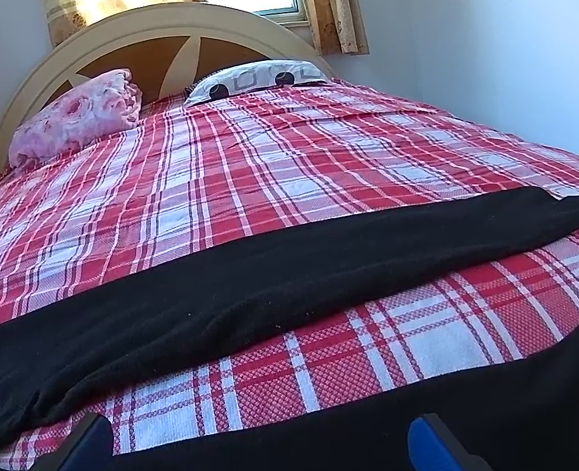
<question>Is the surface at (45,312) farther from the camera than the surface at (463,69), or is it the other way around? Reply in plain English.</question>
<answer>The surface at (463,69) is the farther one.</answer>
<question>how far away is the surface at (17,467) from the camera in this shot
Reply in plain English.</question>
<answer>16.0 centimeters or so.</answer>
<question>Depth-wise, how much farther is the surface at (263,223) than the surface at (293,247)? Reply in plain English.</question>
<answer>Depth difference is 7.2 centimeters.</answer>
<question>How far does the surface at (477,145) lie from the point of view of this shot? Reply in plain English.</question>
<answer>Depth: 60.7 centimeters.</answer>
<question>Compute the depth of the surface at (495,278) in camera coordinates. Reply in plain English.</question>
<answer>Maybe 23.6 centimeters.</answer>
